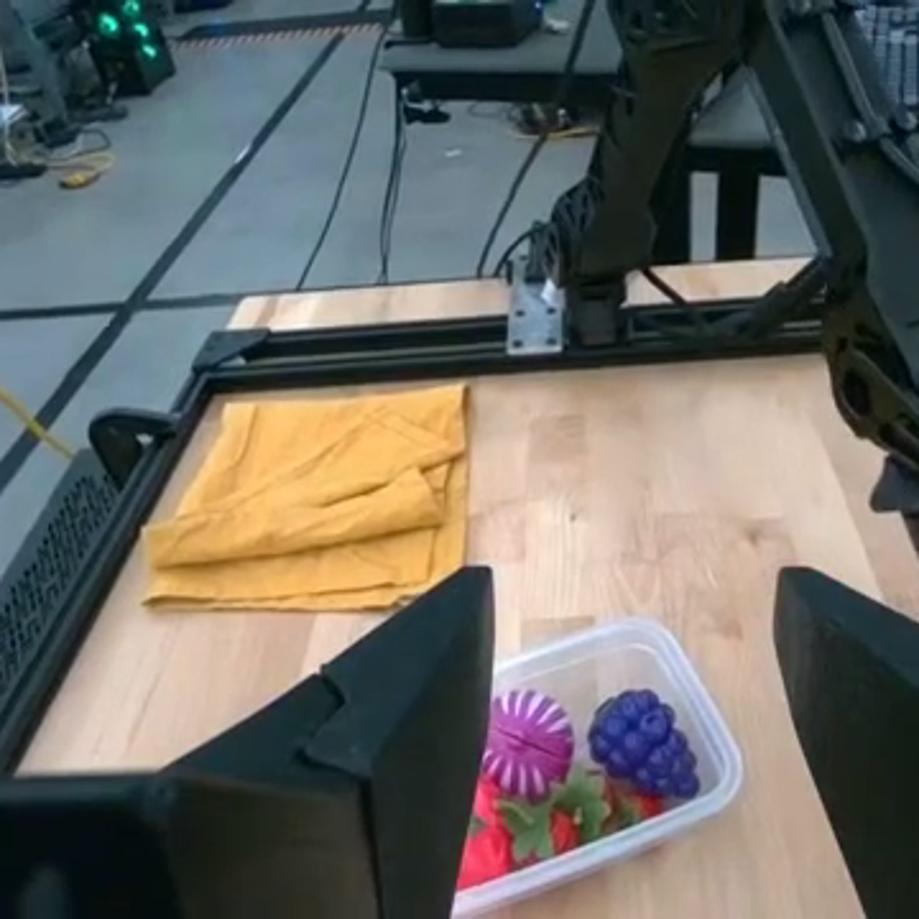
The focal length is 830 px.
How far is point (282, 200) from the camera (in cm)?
334.8
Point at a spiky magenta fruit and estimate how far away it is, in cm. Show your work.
Position in the image: (522, 764)
Endpoints: (520, 798), (539, 693)
Apparent size = √((539 − 520)² + (798 − 693)²) = 107 px
True size ≈ 5.4 cm
Distance = focal length × true size / apparent size = 830 × 5.4 / 107 = 41.9 cm
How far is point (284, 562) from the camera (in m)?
0.598
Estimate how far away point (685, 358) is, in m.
0.760
